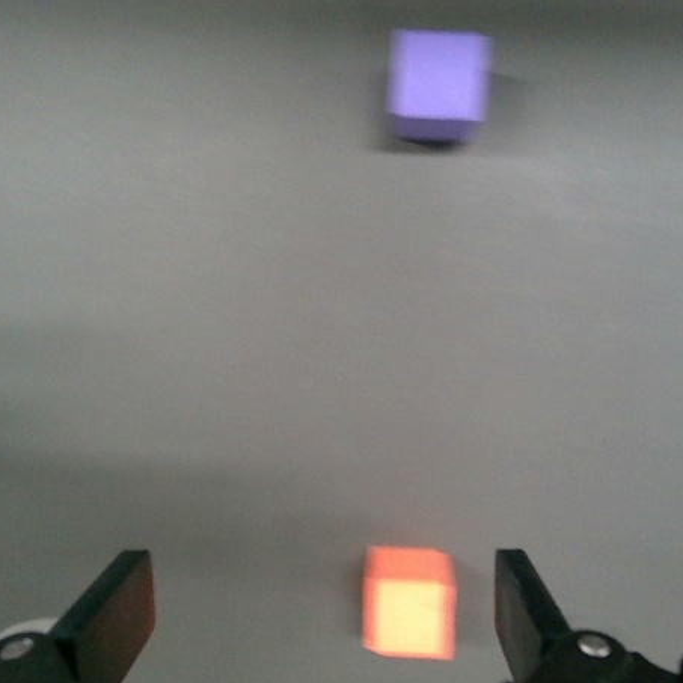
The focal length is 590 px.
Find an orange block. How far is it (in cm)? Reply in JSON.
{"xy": [407, 602], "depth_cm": 46.4}
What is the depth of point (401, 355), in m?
0.501
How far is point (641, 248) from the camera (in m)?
0.477
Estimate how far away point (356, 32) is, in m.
0.476
